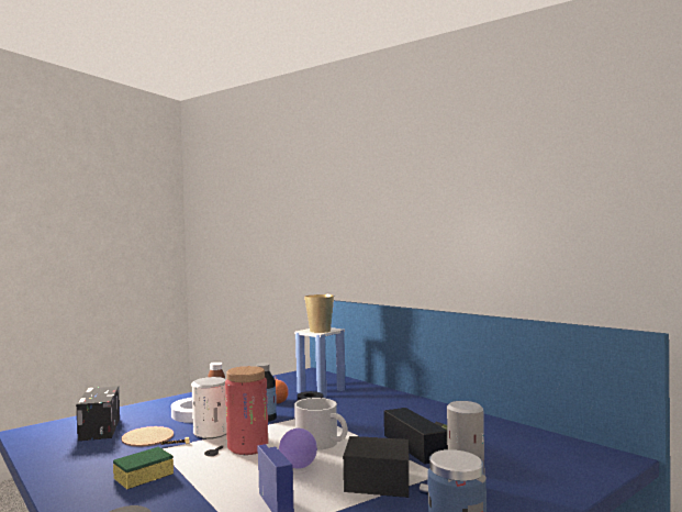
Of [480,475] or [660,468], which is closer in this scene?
[480,475]

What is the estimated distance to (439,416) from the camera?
1181 mm

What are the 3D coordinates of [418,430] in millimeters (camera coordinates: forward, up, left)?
(946, -312, -137)

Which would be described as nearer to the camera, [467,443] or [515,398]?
[467,443]

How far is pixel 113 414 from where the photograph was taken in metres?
1.062

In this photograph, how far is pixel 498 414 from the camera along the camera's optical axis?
118.1 cm

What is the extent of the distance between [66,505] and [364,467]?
46.0 cm

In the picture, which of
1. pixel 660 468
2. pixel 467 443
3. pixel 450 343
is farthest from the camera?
pixel 450 343

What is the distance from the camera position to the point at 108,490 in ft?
2.637

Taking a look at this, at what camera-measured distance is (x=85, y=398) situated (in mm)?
1052

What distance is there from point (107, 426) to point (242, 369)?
32.3 cm

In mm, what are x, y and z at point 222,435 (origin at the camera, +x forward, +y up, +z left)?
(1042, -369, 242)

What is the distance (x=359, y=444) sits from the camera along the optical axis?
86.2 cm

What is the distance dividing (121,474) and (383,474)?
42.5 cm

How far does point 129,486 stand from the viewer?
80.9 centimetres

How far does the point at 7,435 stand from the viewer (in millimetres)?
1038

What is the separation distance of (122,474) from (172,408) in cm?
34.0
